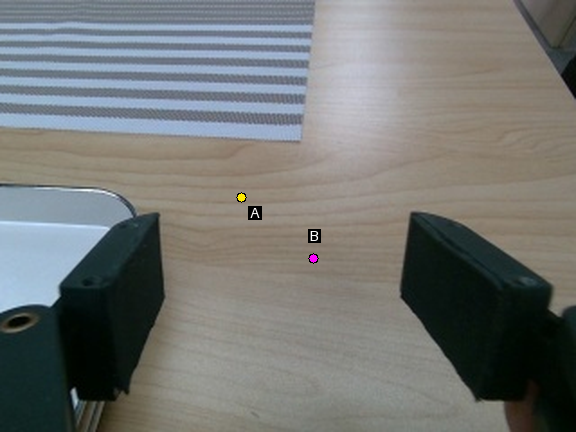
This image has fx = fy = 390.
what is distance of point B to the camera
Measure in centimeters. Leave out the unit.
18.2

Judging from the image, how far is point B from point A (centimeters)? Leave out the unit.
5.2

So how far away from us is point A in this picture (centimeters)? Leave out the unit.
20.5

